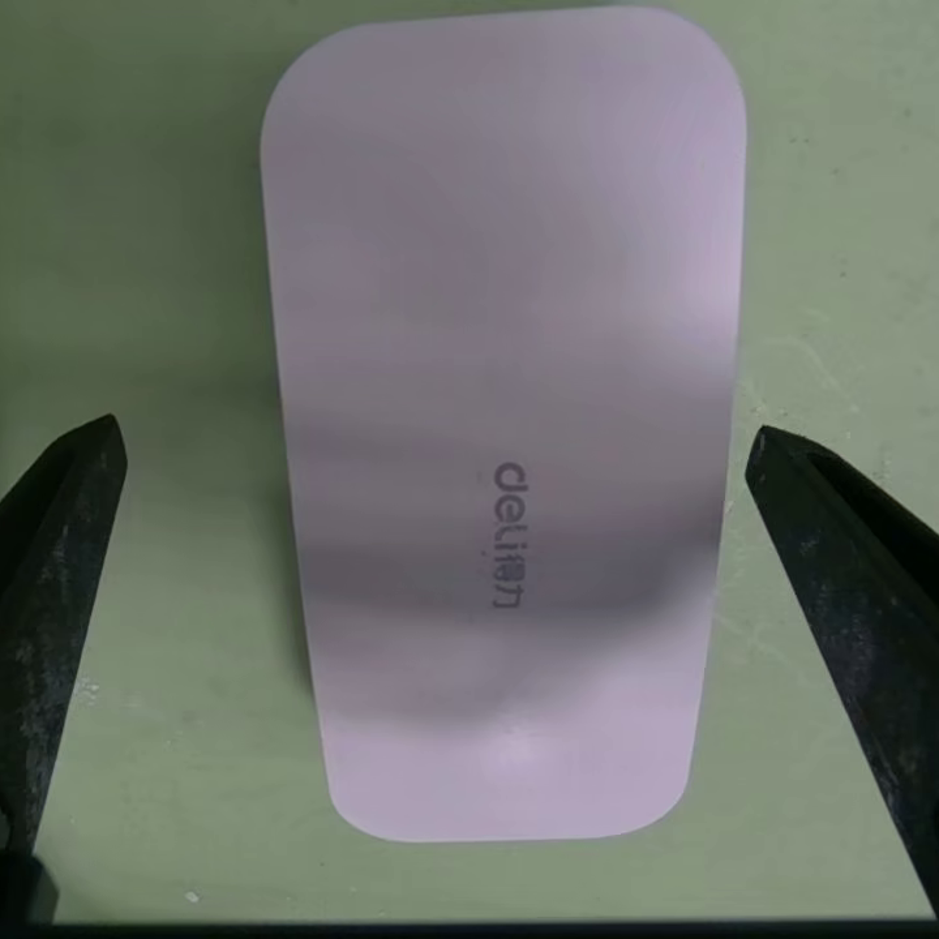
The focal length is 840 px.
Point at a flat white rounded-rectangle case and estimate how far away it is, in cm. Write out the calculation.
Position in the image: (509, 417)
Edge pixels: (285, 438), (730, 416)
Apparent size = sqrt((730 - 285)**2 + (438 - 416)**2) = 446 px
True size ~ 6.0 cm
Distance = focal length * true size / apparent size = 840 * 6.0 / 446 = 11.3 cm
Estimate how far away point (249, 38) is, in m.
0.125
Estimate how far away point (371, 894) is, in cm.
18.6
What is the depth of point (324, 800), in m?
0.177
